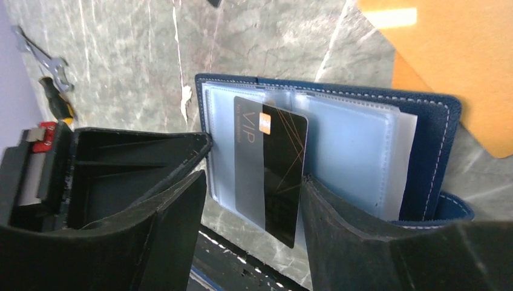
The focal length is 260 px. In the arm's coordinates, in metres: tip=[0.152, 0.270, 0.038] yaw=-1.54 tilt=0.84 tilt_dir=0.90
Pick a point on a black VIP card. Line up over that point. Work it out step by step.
Black VIP card: pixel (271, 128)
Where the gripper would land: (266, 169)
Offset right in the image ≈ 0.005 m
Offset up in the image ≈ 0.027 m
Image right, in the arm's axes = (cos(yaw), sin(yaw)) = (cos(-1.54), sin(-1.54)) = (0.031, -1.000)
Image up, in the arm's axes = (-sin(yaw), cos(yaw)) = (1.000, 0.031)
Move = offset right × image right + offset up × image up = 0.005 × (0.031, -1.000) + 0.027 × (1.000, 0.031) = (0.027, -0.004) m
Goal = tip + move = (0.152, 0.270) + (0.027, -0.004) = (0.179, 0.266) m
Length of the move = √(0.027² + (-0.004)²) = 0.027 m
Lined up before moving (within 0.02 m)? 0.027 ≥ 0.02, so no
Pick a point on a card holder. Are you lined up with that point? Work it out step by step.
Card holder: pixel (430, 207)
Where the gripper would land: (266, 169)
Offset right in the image ≈ 0.084 m
Offset up in the image ≈ 0.003 m
Image right, in the arm's axes = (cos(yaw), sin(yaw)) = (cos(-1.54), sin(-1.54)) = (0.031, -1.000)
Image up, in the arm's axes = (-sin(yaw), cos(yaw)) = (1.000, 0.031)
Move = offset right × image right + offset up × image up = 0.084 × (0.031, -1.000) + 0.003 × (1.000, 0.031) = (0.006, -0.084) m
Goal = tip + move = (0.152, 0.270) + (0.006, -0.084) = (0.158, 0.186) m
Length of the move = √(0.006² + (-0.084)²) = 0.084 m
Lined up (within 0.02 m)? 0.084 ≥ 0.02, so no
